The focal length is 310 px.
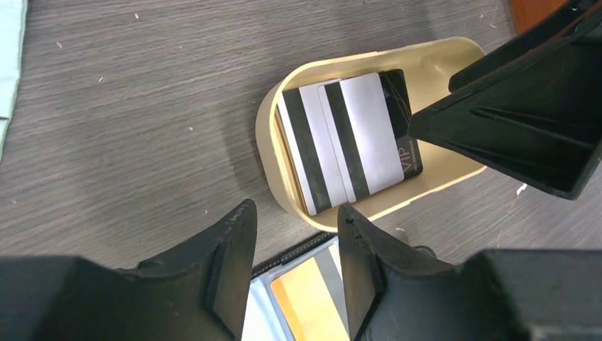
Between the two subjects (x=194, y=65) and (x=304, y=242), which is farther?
(x=304, y=242)

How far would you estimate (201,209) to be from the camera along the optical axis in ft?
0.635

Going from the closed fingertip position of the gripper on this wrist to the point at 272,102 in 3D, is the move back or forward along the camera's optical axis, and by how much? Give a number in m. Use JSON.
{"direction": "forward", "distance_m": 0.019}

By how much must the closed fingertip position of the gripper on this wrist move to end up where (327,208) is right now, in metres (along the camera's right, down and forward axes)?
(0.021, 0.007, 0.063)

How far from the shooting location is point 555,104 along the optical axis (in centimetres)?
12.6

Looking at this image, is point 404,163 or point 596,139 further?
point 404,163

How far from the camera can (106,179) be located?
6.80 inches

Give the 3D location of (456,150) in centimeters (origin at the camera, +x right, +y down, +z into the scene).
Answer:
(8.0, -1.2, 15.8)

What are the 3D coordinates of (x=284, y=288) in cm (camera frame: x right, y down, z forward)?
(-1.1, 7.8, 20.6)

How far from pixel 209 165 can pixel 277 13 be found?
0.371 feet

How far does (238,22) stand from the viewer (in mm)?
198

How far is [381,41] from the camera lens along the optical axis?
0.798 feet

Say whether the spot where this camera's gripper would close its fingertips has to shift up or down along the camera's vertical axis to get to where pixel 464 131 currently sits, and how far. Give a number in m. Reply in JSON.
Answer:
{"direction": "up", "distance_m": 0.038}

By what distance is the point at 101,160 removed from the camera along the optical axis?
0.562 feet

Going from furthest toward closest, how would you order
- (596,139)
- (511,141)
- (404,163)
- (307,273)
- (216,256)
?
1. (404,163)
2. (307,273)
3. (511,141)
4. (596,139)
5. (216,256)

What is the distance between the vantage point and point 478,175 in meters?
0.293

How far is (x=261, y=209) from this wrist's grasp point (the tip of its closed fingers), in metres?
0.065

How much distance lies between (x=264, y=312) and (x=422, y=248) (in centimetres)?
12.8

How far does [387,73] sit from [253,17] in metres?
0.104

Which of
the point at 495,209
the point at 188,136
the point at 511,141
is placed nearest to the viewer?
the point at 511,141

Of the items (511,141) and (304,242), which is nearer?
(511,141)

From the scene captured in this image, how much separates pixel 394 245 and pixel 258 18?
0.582ft

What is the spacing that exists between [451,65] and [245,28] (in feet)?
0.557

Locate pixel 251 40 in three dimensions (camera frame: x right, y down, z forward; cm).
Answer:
(-3.2, -8.8, 20.2)

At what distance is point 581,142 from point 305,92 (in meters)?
0.143

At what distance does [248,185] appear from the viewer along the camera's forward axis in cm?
20.5

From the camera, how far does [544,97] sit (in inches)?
5.00
